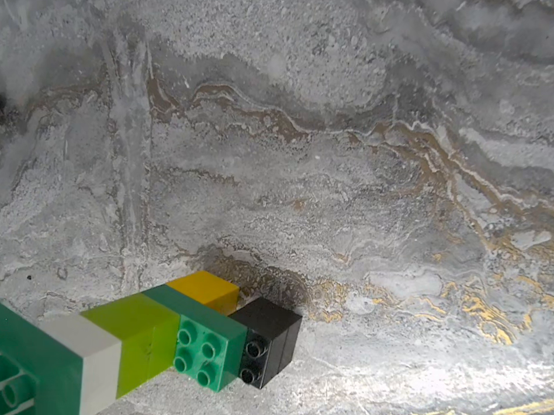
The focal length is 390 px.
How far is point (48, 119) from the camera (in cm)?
31.7
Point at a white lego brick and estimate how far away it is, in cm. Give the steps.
Position in the image: (81, 335)
Opposite edges: (72, 314), (109, 404)
Apparent size = sqrt((109 - 72)^2 + (404 - 314)^2) = 97 px
True size: about 4.4 cm
Distance = focal length * true size / apparent size = 390 * 4.4 / 97 = 17.7 cm
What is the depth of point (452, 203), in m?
0.197
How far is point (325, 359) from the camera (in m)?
0.244
